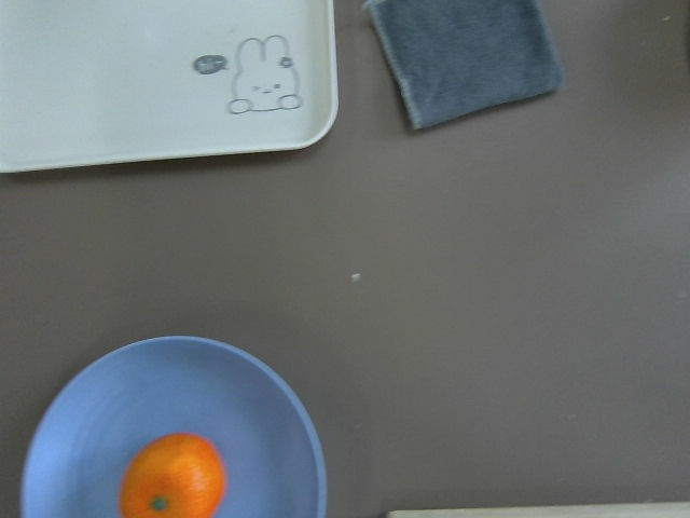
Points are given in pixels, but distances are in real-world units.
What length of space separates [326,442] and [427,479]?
0.081m

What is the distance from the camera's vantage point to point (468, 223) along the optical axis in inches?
15.38

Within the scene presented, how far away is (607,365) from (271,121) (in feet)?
1.054

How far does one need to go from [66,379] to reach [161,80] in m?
0.253

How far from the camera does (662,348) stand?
376 mm

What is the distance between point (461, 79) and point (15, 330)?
1.342 ft

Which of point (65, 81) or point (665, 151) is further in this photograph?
point (65, 81)

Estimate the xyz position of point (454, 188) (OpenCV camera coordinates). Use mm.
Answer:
(85, -54, 393)

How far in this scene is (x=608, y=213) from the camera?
38.6 cm

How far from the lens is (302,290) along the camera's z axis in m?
0.393

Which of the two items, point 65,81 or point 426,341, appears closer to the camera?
point 426,341

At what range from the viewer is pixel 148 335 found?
1.300 ft

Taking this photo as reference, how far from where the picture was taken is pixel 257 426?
380 millimetres

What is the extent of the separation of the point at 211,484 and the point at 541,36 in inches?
16.25

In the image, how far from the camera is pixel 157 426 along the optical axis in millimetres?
388

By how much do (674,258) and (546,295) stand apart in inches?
4.01

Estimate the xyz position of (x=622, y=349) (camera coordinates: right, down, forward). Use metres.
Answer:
(0.209, 0.069, 0.377)

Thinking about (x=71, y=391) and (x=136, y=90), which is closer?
(x=71, y=391)

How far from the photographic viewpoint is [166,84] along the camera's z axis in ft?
1.336

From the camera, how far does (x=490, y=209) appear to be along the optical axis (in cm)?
39.1

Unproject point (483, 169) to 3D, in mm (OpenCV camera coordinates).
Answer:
(108, -69, 393)
